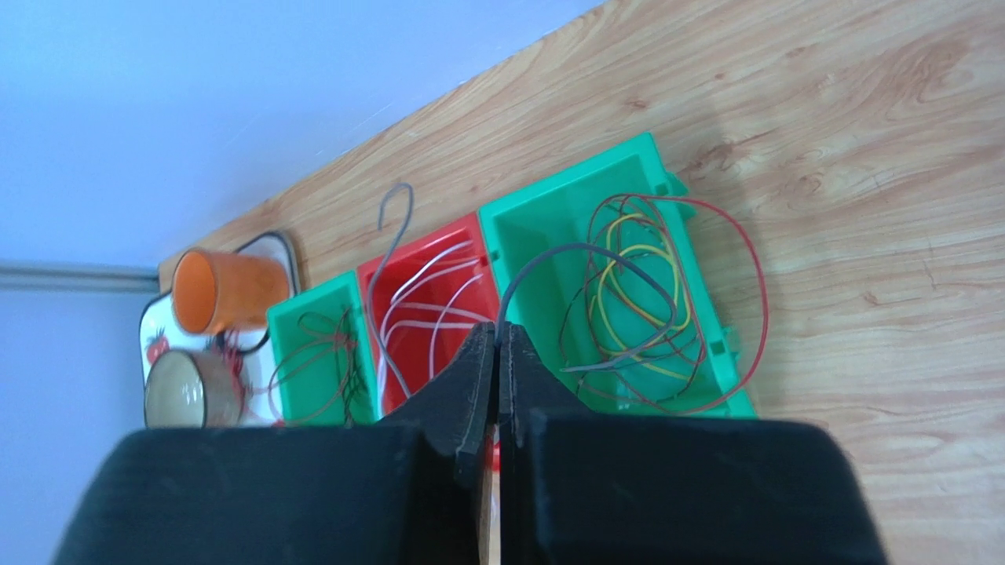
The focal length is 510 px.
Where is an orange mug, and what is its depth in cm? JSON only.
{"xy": [228, 285], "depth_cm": 49.7}
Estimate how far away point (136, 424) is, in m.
0.713
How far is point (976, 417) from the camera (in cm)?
26.2
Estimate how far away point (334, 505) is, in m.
0.031
